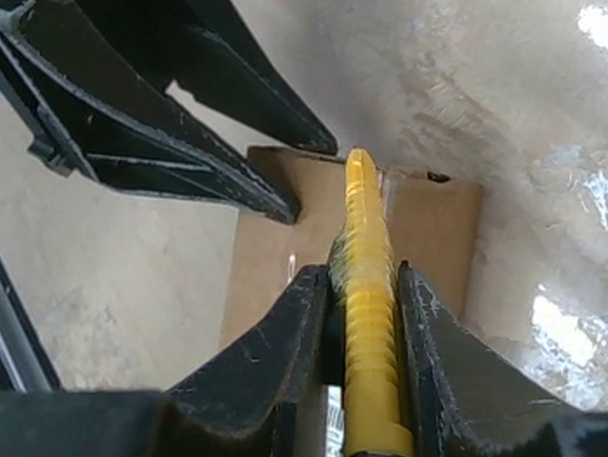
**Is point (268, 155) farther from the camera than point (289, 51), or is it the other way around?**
Between point (268, 155) and point (289, 51), the one lying at greater depth is point (289, 51).

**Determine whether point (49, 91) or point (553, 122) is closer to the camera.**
In the depth comparison of point (49, 91) and point (553, 122), the closer one is point (49, 91).

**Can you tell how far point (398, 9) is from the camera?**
The z-distance from the camera to point (398, 9) is 32.0 centimetres.

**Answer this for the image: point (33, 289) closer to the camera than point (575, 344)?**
Nope

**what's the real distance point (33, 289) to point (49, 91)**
Between point (33, 289) and point (49, 91), the distance is 37.5 centimetres.

